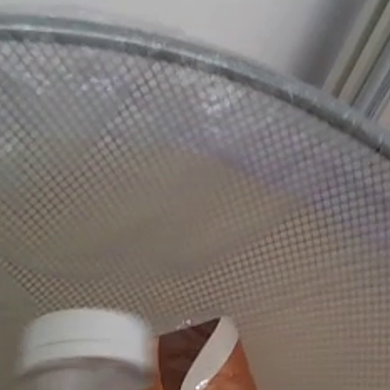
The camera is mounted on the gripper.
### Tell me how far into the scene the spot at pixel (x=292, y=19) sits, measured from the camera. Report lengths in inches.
25.3 inches

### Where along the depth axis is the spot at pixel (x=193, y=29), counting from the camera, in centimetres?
56.9 centimetres

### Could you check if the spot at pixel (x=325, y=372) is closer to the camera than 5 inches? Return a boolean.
false

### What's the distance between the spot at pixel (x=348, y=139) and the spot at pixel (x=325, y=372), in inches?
3.8 inches

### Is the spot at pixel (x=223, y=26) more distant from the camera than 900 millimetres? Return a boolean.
false

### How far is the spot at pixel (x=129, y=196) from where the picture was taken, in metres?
0.245 metres

